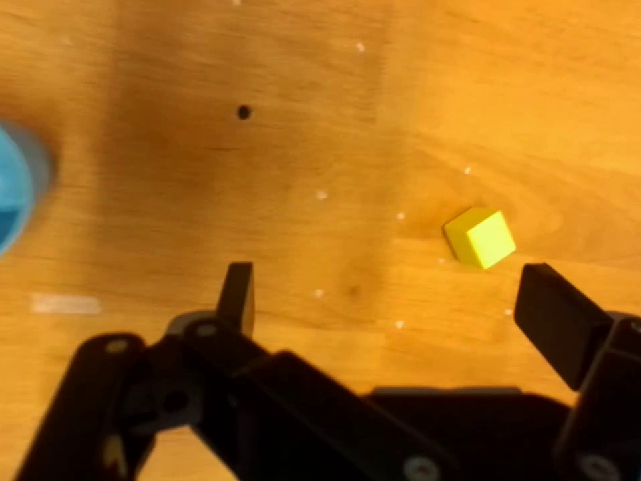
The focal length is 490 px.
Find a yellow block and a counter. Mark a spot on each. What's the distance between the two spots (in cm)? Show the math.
Yellow block: at (481, 237), depth ≈ 33.6 cm
Counter: at (606, 99), depth ≈ 35.6 cm
Difference across the image ≈ 14.0 cm
Depth difference = 35.6 - 33.6 = 2.0 cm
Total distance = sqrt(difference across the image^2 + depth difference^2) = sqrt(14.0^2 + 2.0^2) = 14.1 cm
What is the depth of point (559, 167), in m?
0.363
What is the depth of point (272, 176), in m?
0.324
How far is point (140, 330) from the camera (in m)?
0.333
